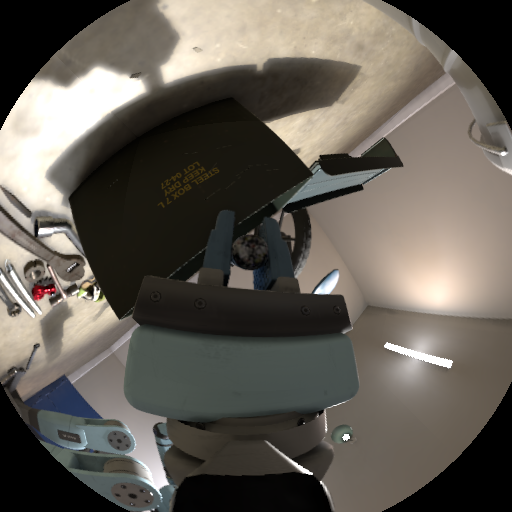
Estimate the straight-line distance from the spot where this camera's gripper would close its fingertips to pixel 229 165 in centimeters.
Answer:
8.8

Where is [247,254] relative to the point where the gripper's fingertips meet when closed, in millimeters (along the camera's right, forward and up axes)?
(4, -42, -16)

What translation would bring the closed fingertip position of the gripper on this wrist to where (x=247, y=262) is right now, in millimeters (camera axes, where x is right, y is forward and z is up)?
(4, -42, -21)

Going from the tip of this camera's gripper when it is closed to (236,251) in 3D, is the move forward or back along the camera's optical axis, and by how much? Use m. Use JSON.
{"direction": "back", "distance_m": 0.042}

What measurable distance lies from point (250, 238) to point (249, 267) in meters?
0.01

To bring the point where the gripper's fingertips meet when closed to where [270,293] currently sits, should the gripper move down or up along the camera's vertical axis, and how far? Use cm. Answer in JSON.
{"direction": "down", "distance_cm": 3.3}

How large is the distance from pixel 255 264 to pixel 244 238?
0.01 m

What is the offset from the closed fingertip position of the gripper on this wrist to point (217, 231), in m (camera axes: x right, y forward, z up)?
(-0.013, -0.034, -0.003)

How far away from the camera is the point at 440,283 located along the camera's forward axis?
1.25 metres

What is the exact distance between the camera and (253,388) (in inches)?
1.73

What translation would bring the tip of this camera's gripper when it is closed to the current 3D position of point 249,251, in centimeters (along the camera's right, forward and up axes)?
(0.5, -4.1, -1.5)

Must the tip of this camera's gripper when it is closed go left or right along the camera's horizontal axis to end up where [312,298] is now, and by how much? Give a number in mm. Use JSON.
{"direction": "right", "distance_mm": 35}

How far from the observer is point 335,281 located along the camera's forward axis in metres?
0.65

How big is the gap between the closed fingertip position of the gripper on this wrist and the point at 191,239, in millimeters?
53

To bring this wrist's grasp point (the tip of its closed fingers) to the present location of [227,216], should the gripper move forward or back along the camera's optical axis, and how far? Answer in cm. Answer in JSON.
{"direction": "back", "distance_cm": 2.3}

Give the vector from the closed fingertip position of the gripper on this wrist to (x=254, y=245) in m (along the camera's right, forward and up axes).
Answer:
(0.008, -0.041, -0.012)

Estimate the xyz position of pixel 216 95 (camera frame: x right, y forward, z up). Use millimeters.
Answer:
(-55, 160, 223)

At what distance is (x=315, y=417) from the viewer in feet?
0.14

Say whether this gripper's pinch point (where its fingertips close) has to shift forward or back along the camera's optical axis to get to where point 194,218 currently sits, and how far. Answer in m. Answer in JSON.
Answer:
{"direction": "forward", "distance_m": 0.021}

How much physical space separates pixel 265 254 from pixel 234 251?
0.054 feet
